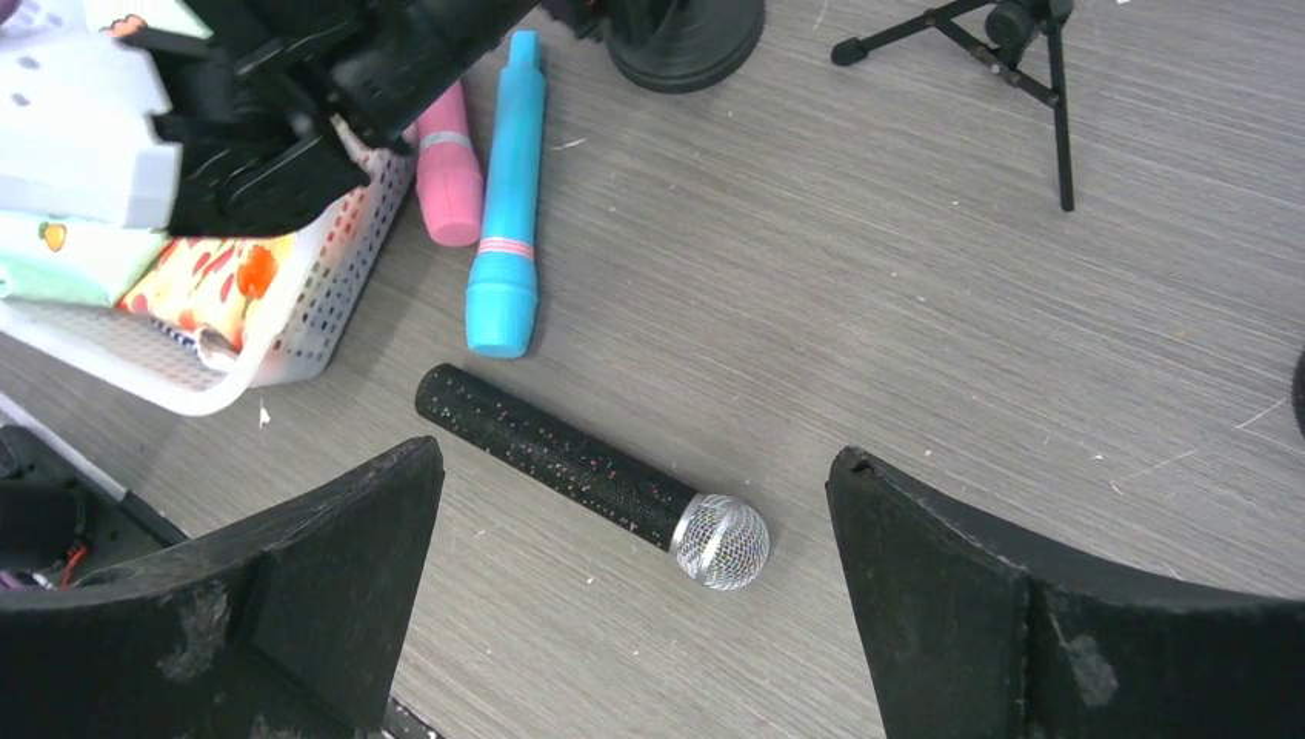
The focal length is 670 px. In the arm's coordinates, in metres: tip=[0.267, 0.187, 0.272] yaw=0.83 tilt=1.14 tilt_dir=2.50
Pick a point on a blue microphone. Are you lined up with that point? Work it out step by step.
Blue microphone: at (505, 200)
Where the gripper would land if lowered vertically: (722, 510)
Gap right in the image ≈ -0.132 m
Gap up in the image ≈ 0.196 m
Image right, in the arm's axes = (cos(yaw), sin(yaw)) = (cos(0.83), sin(0.83)) = (0.675, 0.738)
Image up, in the arm's axes = (-sin(yaw), cos(yaw)) = (-0.738, 0.675)
Move = gap right × image right + gap up × image up = -0.132 × (0.675, 0.738) + 0.196 × (-0.738, 0.675) = (-0.234, 0.035) m
Goal = tip + move = (0.267, 0.187) + (-0.234, 0.035) = (0.033, 0.222) m
Length of the move = √((-0.234)² + 0.035²) = 0.237 m
Lined up (within 0.02 m)? 0.237 ≥ 0.02, so no
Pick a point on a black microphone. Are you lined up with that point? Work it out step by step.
Black microphone: at (570, 465)
Where the gripper would land if lowered vertically: (722, 510)
Gap right in the image ≈ -0.088 m
Gap up in the image ≈ 0.027 m
Image right, in the arm's axes = (cos(yaw), sin(yaw)) = (cos(0.83), sin(0.83)) = (0.675, 0.738)
Image up, in the arm's axes = (-sin(yaw), cos(yaw)) = (-0.738, 0.675)
Move = gap right × image right + gap up × image up = -0.088 × (0.675, 0.738) + 0.027 × (-0.738, 0.675) = (-0.079, -0.047) m
Goal = tip + move = (0.267, 0.187) + (-0.079, -0.047) = (0.188, 0.140) m
Length of the move = √((-0.079)² + (-0.047)²) = 0.092 m
Lined up (within 0.02 m)? 0.092 ≥ 0.02, so no
